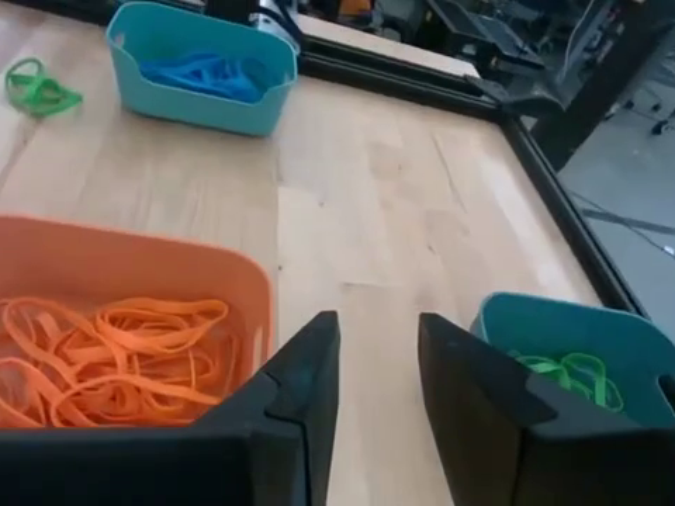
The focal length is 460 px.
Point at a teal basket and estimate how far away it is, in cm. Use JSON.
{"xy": [155, 33], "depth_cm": 41.4}
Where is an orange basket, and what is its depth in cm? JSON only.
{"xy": [2, 257], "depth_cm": 22.3}
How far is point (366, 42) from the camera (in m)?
0.636
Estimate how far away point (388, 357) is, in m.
0.303
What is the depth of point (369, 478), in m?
0.247
